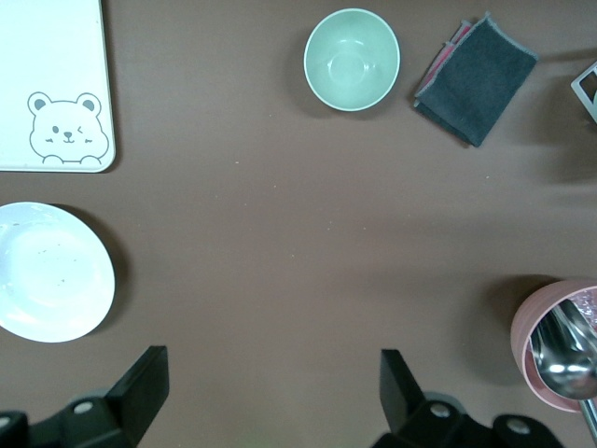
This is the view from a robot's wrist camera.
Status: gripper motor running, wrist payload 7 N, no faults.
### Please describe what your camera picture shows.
Seen from above, a brownish-grey surface holds a white board with a bear drawing, a white plate, a mint green bowl, a folded dark cloth and a pink cup with a metal utensil in it, with two black gripper fingers at the bottom edge.

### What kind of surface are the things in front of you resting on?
They are on a plain, brownish-grey flat surface.

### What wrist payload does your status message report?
7 N

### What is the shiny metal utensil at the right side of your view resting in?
A pink cup

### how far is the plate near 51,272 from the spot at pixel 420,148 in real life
about 60.2 cm

